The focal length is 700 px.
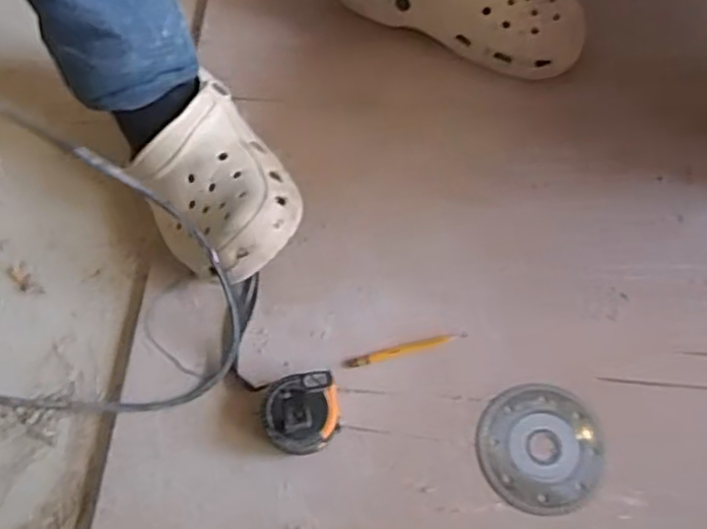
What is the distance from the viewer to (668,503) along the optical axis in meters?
0.521

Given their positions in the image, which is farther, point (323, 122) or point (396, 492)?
point (323, 122)

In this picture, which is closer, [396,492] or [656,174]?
[396,492]

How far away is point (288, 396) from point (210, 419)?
0.078m

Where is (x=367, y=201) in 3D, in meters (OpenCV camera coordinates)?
(0.013, -0.059, 0.654)

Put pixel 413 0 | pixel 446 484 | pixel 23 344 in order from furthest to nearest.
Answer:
pixel 413 0 → pixel 23 344 → pixel 446 484

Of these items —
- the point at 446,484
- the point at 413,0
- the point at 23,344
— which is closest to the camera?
the point at 446,484

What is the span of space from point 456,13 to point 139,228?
14.34 inches

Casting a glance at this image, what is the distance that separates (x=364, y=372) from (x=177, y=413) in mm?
156

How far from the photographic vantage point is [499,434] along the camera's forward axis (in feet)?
1.800

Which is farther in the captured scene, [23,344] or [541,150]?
[541,150]

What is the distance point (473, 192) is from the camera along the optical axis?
670 mm

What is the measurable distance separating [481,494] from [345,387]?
13.5 cm

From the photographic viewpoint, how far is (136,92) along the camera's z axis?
1.901 feet

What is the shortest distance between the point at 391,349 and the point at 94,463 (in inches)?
10.14

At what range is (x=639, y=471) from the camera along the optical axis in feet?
1.743

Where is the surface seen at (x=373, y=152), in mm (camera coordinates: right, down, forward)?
(20, -111, 694)

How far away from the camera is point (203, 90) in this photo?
0.605 m

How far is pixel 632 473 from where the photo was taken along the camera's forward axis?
20.91 inches

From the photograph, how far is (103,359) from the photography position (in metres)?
0.608

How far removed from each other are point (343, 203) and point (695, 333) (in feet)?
1.056

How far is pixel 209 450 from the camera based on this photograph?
0.558m

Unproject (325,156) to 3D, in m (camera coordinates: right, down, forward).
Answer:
(-0.027, -0.105, 0.679)
